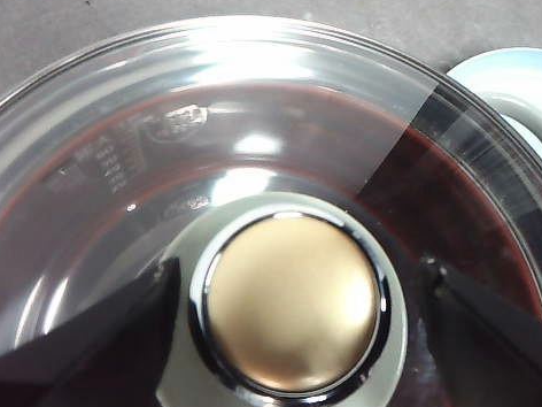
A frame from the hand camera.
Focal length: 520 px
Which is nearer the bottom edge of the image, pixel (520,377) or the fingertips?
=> pixel (520,377)
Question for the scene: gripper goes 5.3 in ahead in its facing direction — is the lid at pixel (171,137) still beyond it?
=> no
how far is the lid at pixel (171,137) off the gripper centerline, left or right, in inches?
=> 2.1 in left
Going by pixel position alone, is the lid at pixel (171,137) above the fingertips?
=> yes
